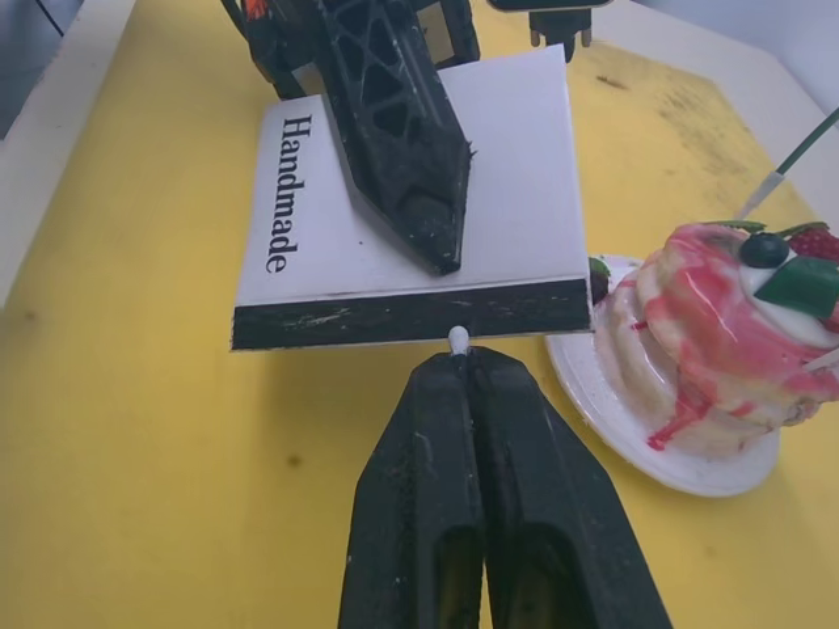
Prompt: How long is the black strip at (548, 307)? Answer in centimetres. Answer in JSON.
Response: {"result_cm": 8.0}

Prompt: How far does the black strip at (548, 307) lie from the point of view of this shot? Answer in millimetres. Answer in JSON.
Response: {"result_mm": 106}

